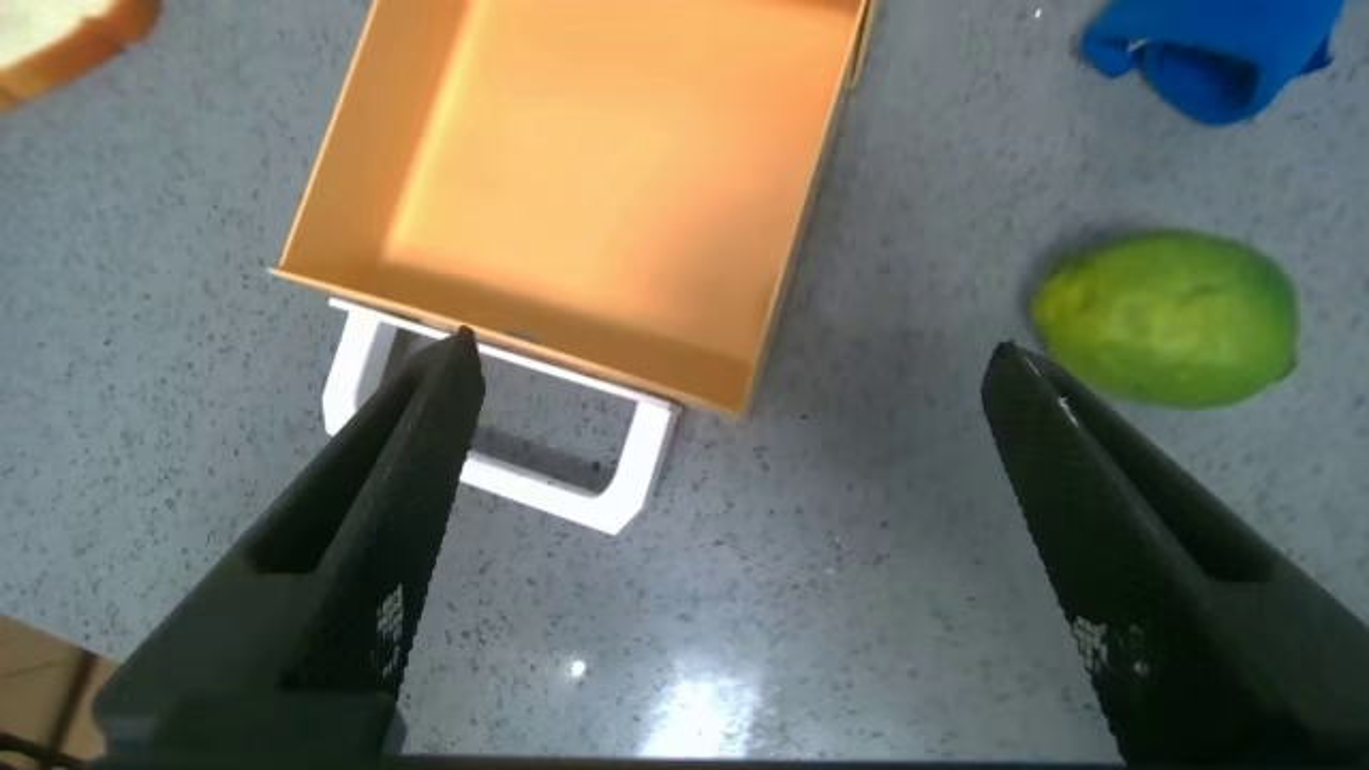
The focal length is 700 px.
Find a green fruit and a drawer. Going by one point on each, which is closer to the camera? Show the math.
Green fruit: pixel (1166, 321), depth ≈ 23.3 cm
Drawer: pixel (578, 193), depth ≈ 32.7 cm
Compare the depths: 23.3 < 32.7
Closer to the camera: green fruit
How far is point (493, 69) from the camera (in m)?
0.340
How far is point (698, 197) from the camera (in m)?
0.318
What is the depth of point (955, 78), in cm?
31.3
